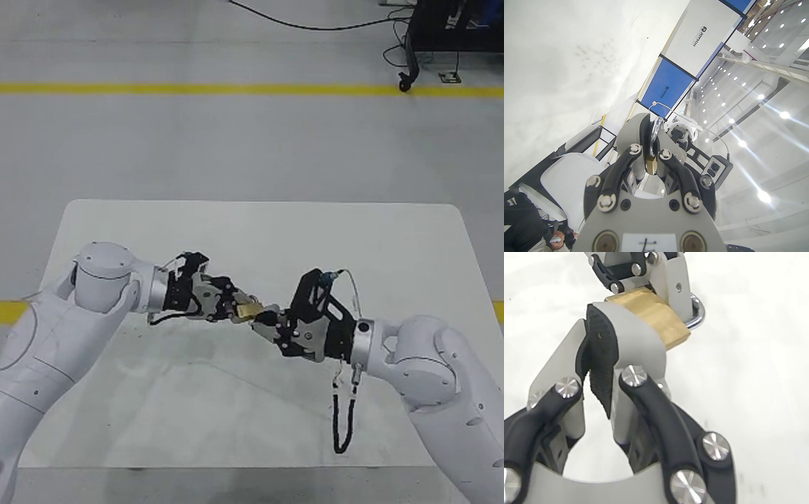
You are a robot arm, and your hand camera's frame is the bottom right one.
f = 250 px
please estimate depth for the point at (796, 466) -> The point at (796, 466) sits about 27.8 centimetres away.
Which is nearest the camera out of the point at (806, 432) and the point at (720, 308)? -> The nearer one is the point at (806, 432).
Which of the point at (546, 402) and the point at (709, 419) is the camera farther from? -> The point at (709, 419) is further away.
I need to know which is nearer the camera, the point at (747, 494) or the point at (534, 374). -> The point at (747, 494) is closest.
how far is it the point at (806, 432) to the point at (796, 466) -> Approximately 3.4 centimetres.
